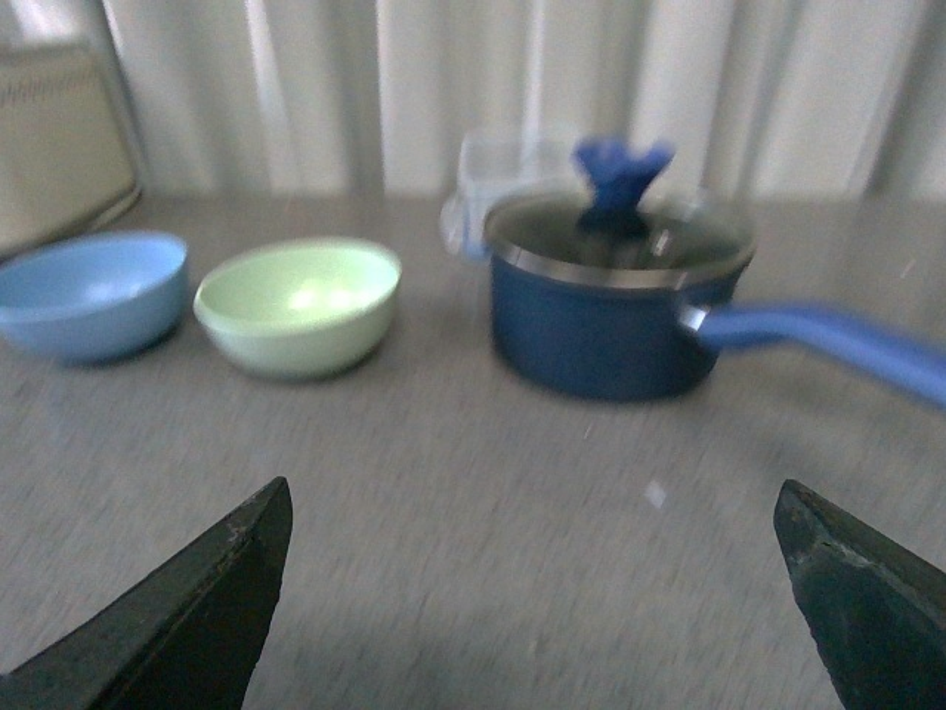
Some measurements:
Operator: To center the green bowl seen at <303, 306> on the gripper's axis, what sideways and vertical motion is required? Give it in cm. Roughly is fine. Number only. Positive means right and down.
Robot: [-14, 12]
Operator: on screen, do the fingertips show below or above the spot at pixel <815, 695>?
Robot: above
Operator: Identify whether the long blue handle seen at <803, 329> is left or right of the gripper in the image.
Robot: right
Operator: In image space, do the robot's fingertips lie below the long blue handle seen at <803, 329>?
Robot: yes
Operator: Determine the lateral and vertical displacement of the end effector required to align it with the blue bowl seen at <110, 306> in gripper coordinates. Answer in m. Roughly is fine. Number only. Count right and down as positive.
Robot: [-0.25, 0.09]
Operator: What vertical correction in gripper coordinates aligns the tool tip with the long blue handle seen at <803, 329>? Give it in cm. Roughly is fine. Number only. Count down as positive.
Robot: 5
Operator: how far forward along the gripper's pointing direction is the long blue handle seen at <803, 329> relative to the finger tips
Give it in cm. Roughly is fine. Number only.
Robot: 17
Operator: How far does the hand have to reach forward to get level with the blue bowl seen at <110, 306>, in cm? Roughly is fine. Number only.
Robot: 28
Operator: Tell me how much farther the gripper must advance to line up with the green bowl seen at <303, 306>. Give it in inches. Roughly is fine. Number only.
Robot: 13
